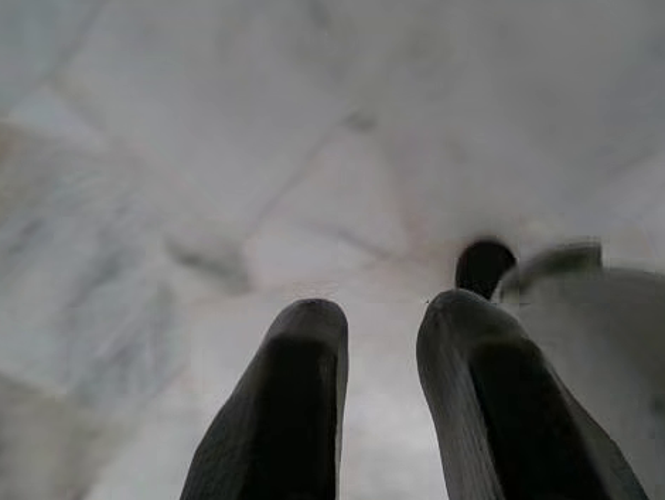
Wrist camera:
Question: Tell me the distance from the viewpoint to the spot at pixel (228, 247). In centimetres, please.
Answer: 64.7 cm.

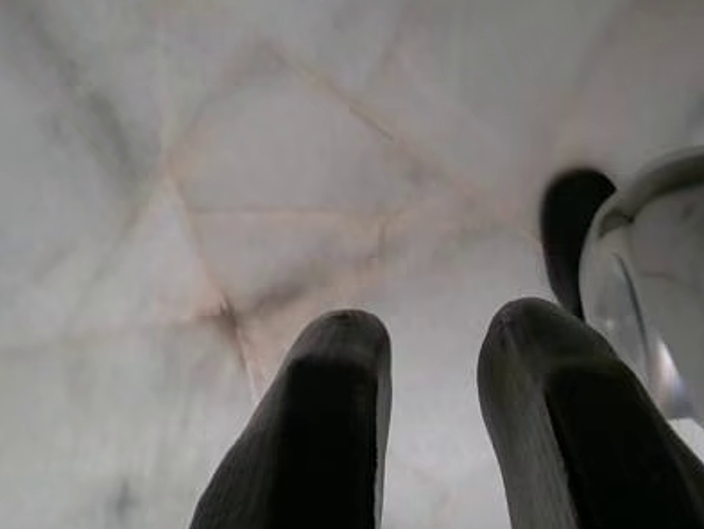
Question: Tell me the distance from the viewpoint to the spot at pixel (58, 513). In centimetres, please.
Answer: 71.1 cm.

